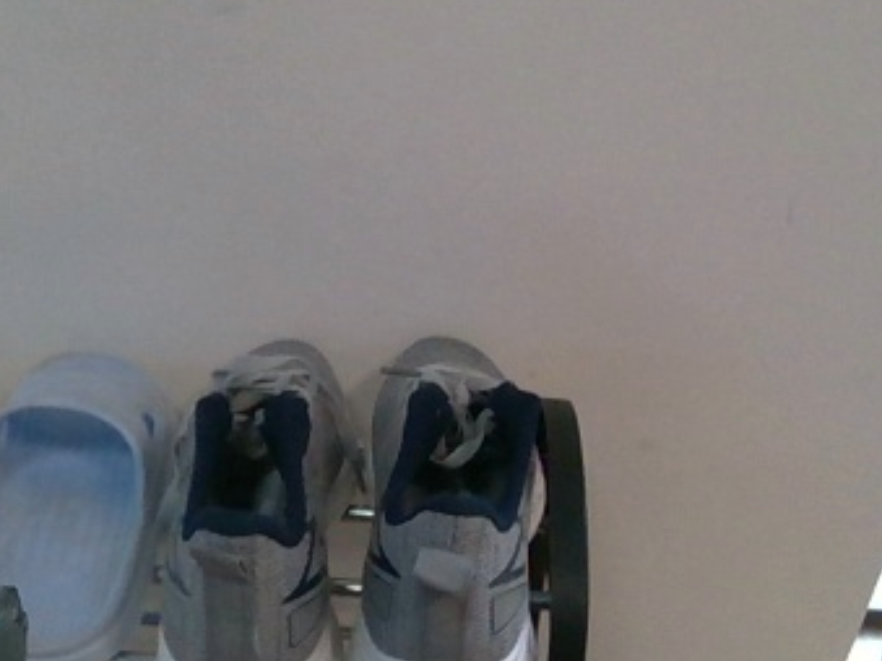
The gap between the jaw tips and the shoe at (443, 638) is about 33.0 centimeters.
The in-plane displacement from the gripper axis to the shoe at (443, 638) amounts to 2.0 centimeters to the right and 22.7 centimeters down.
